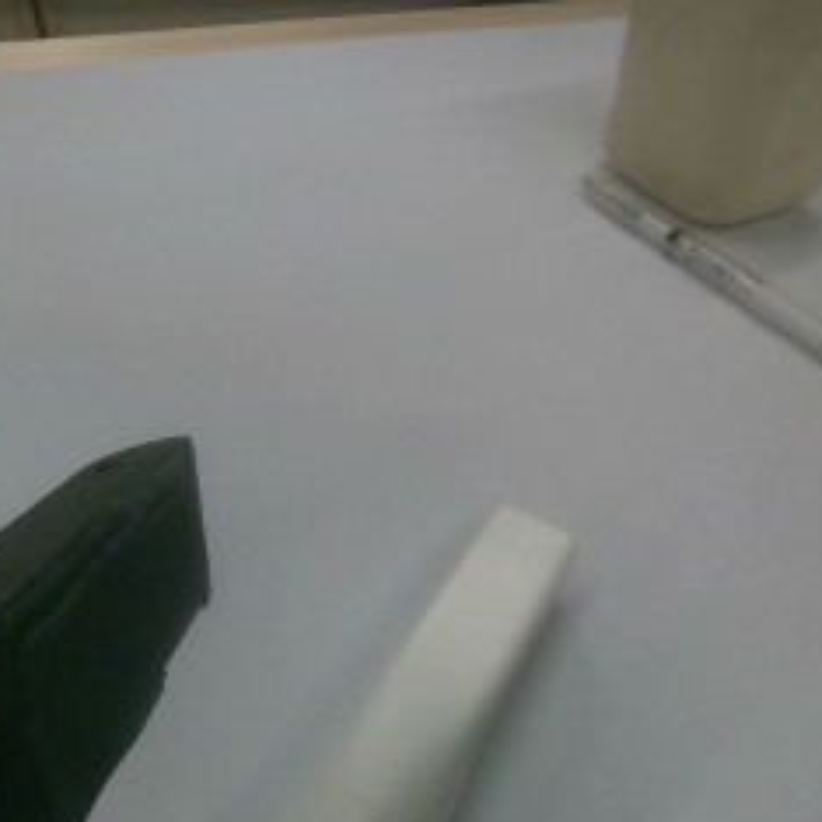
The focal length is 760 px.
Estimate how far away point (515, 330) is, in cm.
25.1
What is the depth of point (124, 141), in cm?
30.9
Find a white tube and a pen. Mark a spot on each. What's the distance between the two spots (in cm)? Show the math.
White tube: at (383, 792), depth ≈ 11.8 cm
Pen: at (683, 246), depth ≈ 29.1 cm
Difference across the image ≈ 15.7 cm
Depth difference = 29.1 - 11.8 = 17.3 cm
Straight-line distance = sqrt(difference across the image^2 + depth difference^2) = sqrt(15.7^2 + 17.3^2) = 23.4 cm
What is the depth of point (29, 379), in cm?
20.6
